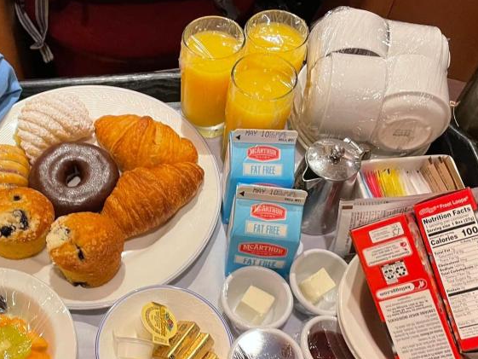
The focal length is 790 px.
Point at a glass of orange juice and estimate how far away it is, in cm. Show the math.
Position in the image: (208, 70)
Edge pixels: (200, 133), (215, 16)
Size in pixels = √((215 - 200)² + (133 - 16)²) = 118 px
Physical size ≈ 11.6 cm
Depth = focal length · physical size / size in pixels = 790 · 11.6 / 118 = 77.7 cm
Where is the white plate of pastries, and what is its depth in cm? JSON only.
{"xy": [89, 195], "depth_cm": 72.4}
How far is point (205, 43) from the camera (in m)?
0.781
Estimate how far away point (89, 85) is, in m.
0.828
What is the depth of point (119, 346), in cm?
66.2
